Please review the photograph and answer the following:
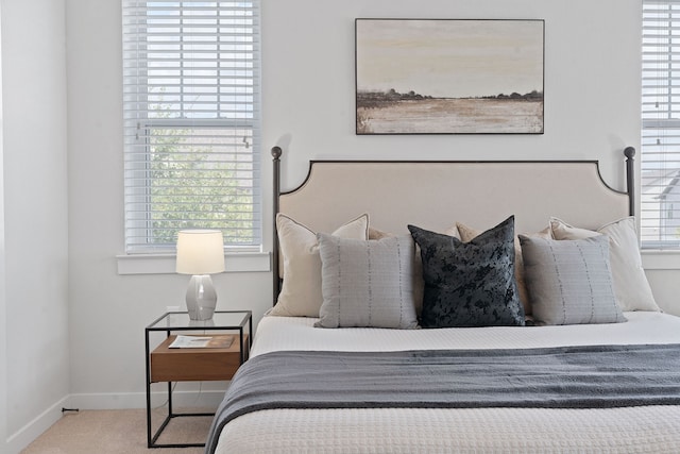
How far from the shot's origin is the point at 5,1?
2795 millimetres

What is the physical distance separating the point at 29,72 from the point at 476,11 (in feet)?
7.71

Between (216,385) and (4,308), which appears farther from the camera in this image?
(216,385)

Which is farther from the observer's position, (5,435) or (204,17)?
(204,17)

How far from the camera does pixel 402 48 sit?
3449mm

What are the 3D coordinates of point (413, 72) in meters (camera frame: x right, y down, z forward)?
(0.41, -0.85, 3.46)

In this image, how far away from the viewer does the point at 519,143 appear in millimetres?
3514

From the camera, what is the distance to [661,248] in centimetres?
363

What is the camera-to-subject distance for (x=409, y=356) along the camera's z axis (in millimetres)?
2145

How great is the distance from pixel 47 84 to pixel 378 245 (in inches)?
73.9

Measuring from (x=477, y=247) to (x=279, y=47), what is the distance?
5.16ft

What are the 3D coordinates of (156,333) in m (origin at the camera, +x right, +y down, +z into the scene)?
(-1.02, 0.59, 3.47)

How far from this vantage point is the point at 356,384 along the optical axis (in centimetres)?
184

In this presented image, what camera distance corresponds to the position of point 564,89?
3.53 m

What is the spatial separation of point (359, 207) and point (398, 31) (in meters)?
0.99

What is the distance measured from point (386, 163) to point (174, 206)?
3.95ft

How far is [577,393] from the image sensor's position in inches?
69.4

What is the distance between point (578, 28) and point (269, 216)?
203 centimetres

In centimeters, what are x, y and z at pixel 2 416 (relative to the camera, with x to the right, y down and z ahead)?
(-147, 82, 272)

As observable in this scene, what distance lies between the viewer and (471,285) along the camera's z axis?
275 cm

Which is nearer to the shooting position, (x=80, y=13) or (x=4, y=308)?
(x=4, y=308)
